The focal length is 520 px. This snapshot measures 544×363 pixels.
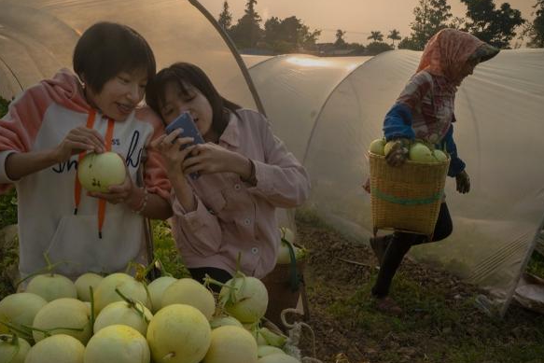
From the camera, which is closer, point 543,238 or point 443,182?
point 443,182

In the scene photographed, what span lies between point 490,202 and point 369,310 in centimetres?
177

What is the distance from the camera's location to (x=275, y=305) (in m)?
3.67

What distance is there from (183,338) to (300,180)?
1.42 meters

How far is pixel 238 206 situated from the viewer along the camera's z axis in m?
2.63

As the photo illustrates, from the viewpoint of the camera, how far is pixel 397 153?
380 centimetres

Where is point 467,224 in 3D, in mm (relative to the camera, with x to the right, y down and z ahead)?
(2085, 457, 5645)

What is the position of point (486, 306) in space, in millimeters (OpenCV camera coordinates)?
(2014, 1174, 4980)

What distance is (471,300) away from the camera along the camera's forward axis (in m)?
5.16

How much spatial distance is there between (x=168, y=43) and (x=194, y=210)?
1.69 m

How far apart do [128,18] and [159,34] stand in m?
0.23

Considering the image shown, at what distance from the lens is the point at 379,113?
6.99m

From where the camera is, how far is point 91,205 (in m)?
2.25

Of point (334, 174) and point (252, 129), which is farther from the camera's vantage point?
point (334, 174)

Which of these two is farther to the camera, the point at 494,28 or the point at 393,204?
the point at 494,28

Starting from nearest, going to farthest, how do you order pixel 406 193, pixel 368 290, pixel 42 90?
pixel 42 90, pixel 406 193, pixel 368 290

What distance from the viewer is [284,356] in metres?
1.48

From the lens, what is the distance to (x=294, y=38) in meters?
60.1

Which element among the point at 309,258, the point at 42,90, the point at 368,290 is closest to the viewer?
the point at 42,90

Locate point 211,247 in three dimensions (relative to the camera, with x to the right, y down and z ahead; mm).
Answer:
(-298, 325, 2568)

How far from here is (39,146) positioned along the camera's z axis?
2.18 metres

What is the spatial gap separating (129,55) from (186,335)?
50.9 inches

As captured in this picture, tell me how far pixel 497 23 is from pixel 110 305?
3751 cm
